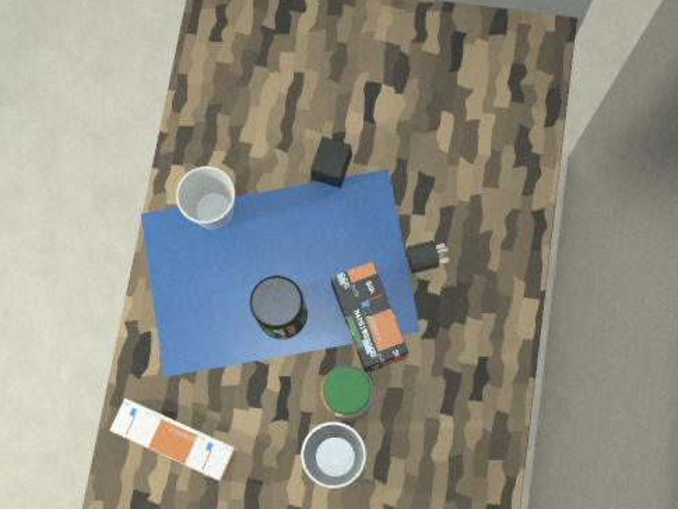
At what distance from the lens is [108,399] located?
1.506m

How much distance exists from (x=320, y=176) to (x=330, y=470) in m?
0.426

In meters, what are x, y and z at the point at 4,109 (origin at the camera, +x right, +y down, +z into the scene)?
(-0.763, -0.331, 2.355)

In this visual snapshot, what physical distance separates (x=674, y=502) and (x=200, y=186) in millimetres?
787

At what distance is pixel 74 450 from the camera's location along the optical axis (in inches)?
85.85

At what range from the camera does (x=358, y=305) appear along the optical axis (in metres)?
1.452

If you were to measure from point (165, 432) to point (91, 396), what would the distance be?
0.807 metres

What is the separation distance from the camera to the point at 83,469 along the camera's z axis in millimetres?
2172

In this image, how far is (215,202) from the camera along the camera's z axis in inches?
61.53

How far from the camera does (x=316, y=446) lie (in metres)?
1.467

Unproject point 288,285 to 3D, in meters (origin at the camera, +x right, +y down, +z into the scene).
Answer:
(-0.069, 0.043, 1.423)

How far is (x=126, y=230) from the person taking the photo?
89.95 inches

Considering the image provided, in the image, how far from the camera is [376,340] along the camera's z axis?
144.1 centimetres

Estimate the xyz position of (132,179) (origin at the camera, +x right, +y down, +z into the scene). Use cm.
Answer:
(-46.2, -16.7, 231.0)

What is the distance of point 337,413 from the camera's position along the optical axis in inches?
55.05
